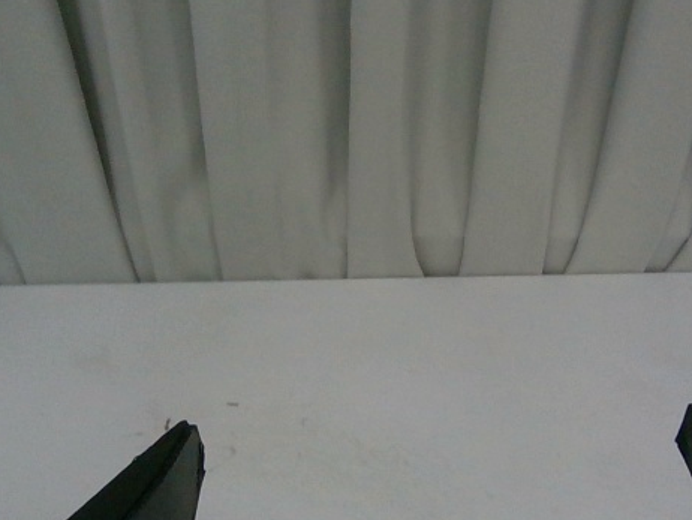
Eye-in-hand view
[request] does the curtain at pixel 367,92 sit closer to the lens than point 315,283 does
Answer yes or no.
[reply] Yes.
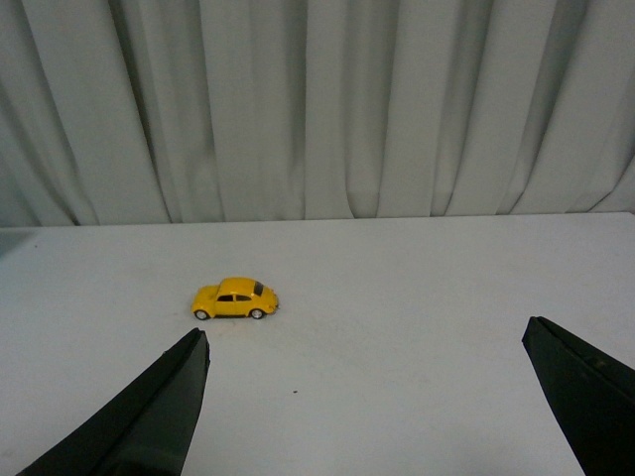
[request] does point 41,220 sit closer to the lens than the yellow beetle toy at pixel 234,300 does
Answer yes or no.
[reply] No.
